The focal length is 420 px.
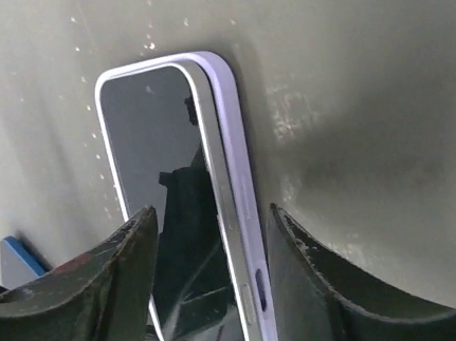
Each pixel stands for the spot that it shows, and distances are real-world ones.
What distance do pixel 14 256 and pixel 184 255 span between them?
0.677 feet

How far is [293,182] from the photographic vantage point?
0.154m

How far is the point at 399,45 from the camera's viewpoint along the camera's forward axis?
11.7cm

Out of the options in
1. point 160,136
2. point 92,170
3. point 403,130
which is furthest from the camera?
point 92,170

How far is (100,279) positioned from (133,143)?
0.105 meters

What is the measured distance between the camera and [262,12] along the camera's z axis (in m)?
0.140

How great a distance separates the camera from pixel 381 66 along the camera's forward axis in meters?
0.122

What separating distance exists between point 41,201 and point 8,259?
8.5cm

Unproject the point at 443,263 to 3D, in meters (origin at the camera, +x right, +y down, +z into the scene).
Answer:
(0.067, 0.029, 0.130)

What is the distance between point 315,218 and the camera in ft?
0.502

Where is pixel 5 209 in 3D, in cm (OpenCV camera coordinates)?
(-17.9, 3.1, 33.0)

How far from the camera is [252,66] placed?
149 mm

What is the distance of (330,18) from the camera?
0.415ft

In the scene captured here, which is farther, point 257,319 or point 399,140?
point 257,319

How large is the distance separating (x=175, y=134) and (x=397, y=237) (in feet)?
0.289

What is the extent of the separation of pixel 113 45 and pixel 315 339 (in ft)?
0.525

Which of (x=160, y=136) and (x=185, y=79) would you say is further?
(x=160, y=136)

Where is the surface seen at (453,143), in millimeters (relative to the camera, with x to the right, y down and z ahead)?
(64, -8, 117)

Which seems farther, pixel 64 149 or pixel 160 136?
pixel 64 149

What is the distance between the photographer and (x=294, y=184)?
15.4 centimetres

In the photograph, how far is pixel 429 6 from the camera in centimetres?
11.0

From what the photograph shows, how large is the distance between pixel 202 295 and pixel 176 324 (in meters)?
0.031

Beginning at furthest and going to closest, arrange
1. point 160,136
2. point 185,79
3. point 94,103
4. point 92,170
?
point 92,170 → point 94,103 → point 160,136 → point 185,79
